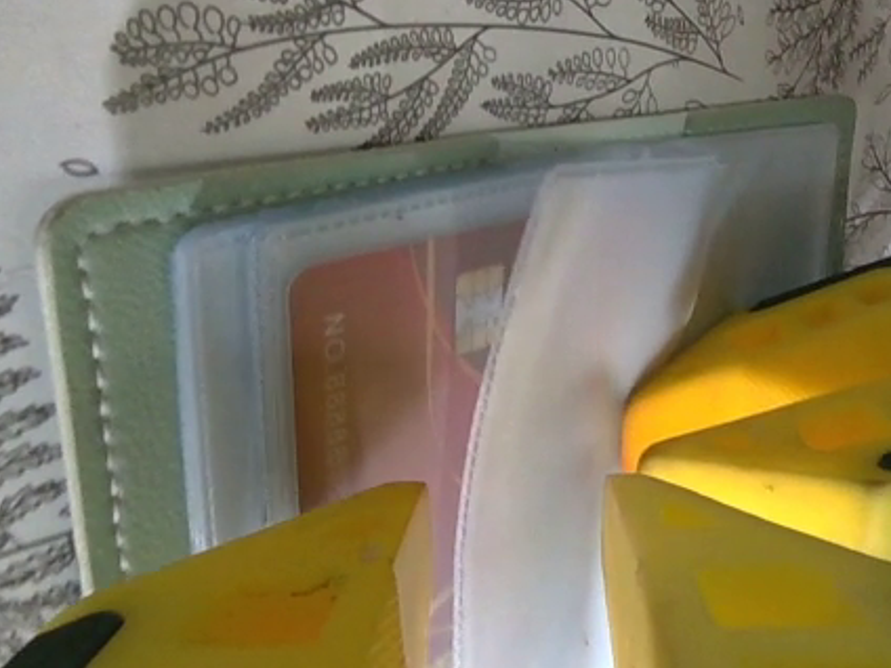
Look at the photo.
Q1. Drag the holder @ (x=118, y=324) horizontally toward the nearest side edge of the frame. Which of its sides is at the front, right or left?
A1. left

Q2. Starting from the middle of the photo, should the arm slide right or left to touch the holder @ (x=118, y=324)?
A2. left

